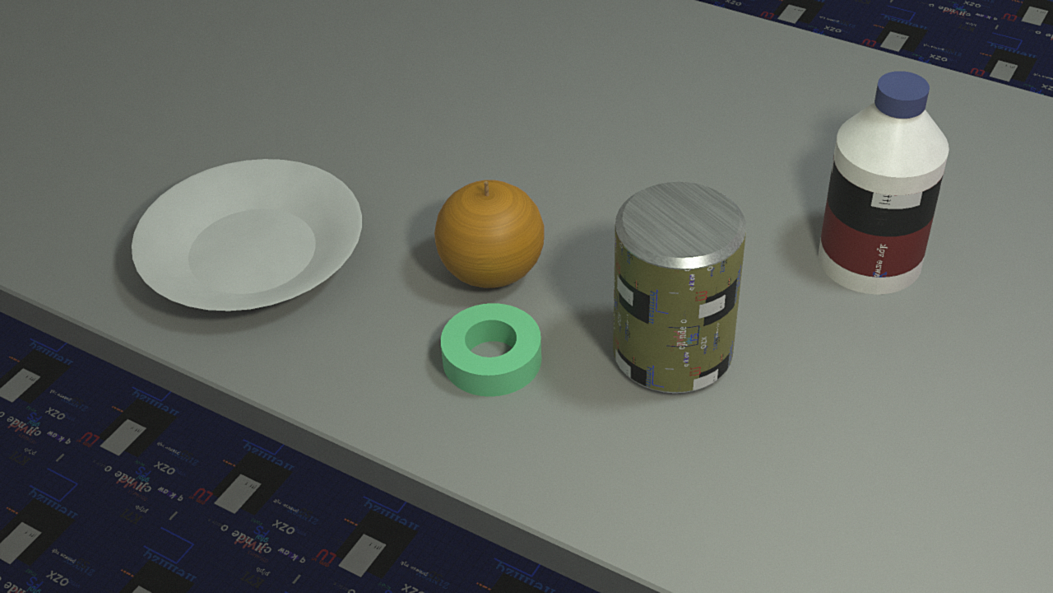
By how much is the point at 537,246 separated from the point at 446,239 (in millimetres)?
58

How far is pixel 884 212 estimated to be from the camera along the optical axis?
832mm

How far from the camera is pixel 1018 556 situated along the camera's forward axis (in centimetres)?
73.2

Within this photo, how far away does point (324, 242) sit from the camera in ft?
3.022

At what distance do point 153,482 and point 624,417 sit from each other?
1145 millimetres

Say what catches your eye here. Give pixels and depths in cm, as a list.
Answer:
- can [677, 286]: 75.7 cm
- plate [247, 235]: 93.5 cm

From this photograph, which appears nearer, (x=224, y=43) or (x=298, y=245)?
(x=298, y=245)

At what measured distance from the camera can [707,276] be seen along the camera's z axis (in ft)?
2.476

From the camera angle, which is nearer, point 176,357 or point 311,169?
point 176,357

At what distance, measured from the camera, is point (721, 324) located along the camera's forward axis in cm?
78.9

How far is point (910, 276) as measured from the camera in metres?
0.877

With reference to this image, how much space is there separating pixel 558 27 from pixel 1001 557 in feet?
1.881

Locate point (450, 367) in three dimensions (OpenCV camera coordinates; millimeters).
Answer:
(-46, 43, 826)

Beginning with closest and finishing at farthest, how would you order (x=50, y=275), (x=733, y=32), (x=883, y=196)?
(x=883, y=196)
(x=50, y=275)
(x=733, y=32)

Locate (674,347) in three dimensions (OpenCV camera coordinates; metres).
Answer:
(0.086, 0.030, 0.791)

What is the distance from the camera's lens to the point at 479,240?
2.787 feet

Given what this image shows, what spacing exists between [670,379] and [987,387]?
192 mm

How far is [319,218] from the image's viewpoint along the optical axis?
3.078ft
